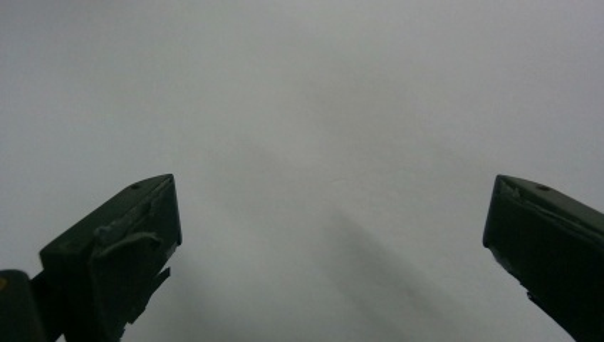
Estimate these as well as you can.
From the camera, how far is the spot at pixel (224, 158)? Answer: Around 17.2 cm.
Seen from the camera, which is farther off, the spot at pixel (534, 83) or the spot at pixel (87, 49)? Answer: The spot at pixel (87, 49).
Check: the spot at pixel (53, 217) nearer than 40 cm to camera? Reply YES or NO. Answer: YES.
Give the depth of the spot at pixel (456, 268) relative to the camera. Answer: Around 14.3 cm.
